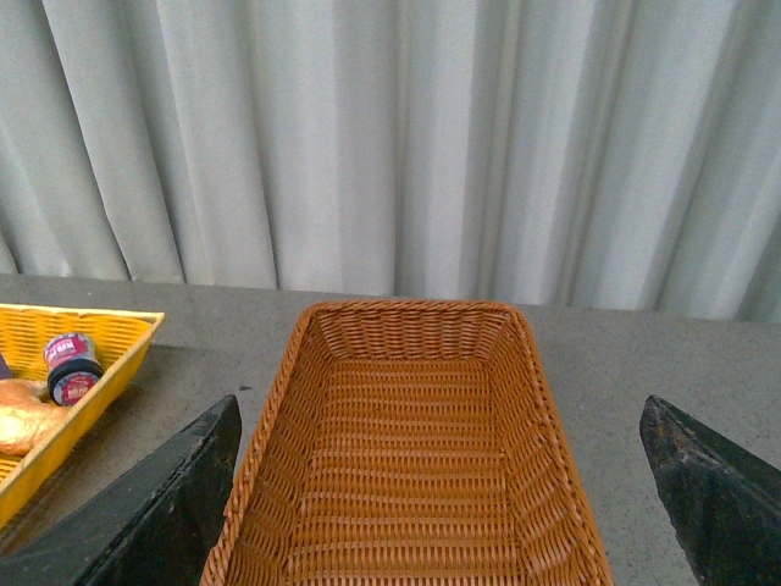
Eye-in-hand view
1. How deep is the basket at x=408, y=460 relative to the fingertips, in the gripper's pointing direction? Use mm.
Around 225 mm to go.
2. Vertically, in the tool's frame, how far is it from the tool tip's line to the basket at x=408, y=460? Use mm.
270 mm down in the wrist view.
